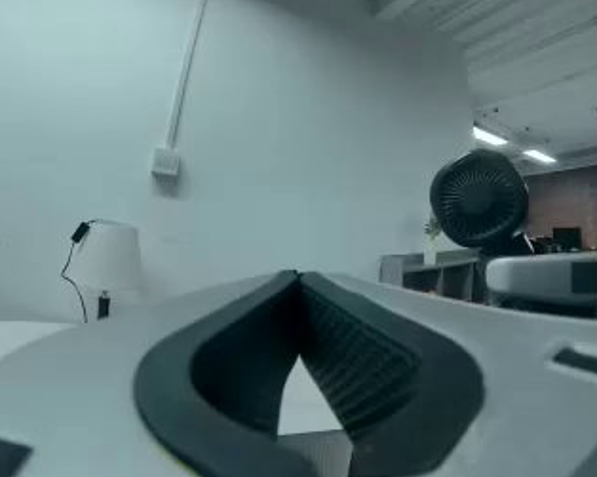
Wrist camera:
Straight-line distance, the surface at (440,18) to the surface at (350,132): 1.27 metres.
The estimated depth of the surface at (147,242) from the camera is 0.95 metres.
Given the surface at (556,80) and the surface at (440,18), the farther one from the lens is the surface at (556,80).
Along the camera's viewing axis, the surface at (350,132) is 1.30 metres out.
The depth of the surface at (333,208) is 1.29 metres.
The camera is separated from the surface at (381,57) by 1.37 metres.
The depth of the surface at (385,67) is 1.39 metres.
